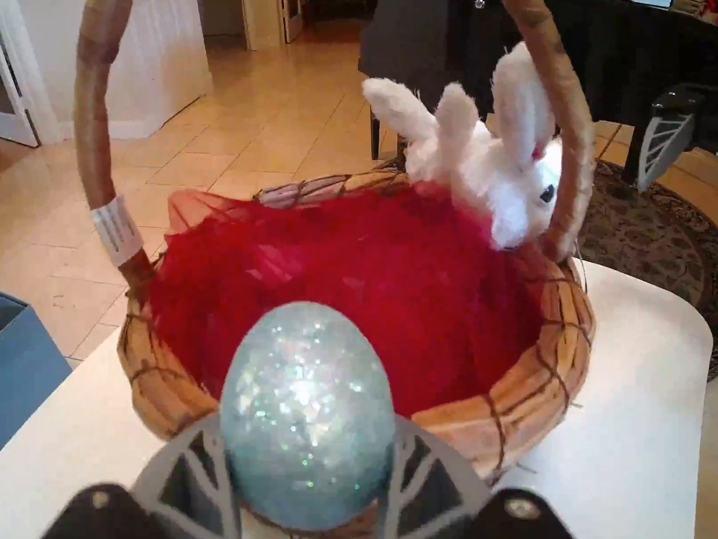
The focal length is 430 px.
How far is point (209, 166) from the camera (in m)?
2.411
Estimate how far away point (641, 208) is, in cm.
182.6
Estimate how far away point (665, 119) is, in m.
0.243
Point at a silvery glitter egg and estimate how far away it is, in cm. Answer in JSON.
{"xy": [303, 405], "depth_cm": 8.8}
